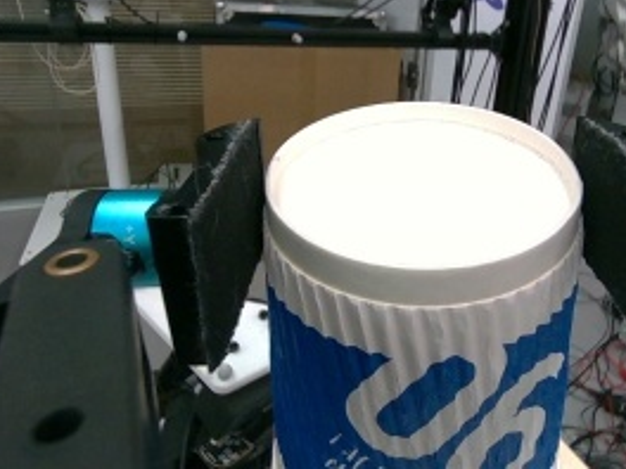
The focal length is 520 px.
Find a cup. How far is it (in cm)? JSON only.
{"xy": [420, 373], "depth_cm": 8.0}
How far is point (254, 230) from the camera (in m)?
0.099
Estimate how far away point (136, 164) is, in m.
2.268
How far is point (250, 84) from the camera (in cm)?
179.0
